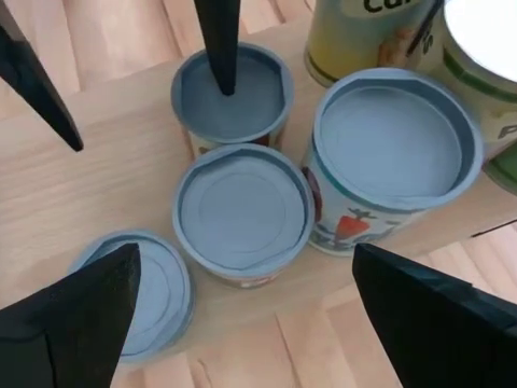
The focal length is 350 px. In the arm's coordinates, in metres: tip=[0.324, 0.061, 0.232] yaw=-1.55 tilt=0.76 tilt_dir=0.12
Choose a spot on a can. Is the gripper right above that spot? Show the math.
Can: at (243, 217)
Going straight down, the gripper lands at: (253, 277)
Gap right in the picture ≈ -0.003 m
Gap up in the picture ≈ 0.028 m
Picture right, in the arm's axes = (cos(yaw), sin(yaw)) = (cos(-1.55), sin(-1.55)) = (0.021, -1.000)
Picture up, in the arm's axes = (-sin(yaw), cos(yaw)) = (1.000, 0.021)
Move = gap right × picture right + gap up × picture up = -0.003 × (0.021, -1.000) + 0.028 × (1.000, 0.021) = (0.028, 0.004) m
Goal = tip + move = (0.324, 0.061) + (0.028, 0.004) = (0.352, 0.065) m
Distance to move = √(0.028² + 0.004²) = 0.028 m
Lined up (within 0.02 m)? 0.028 ≥ 0.02, so no
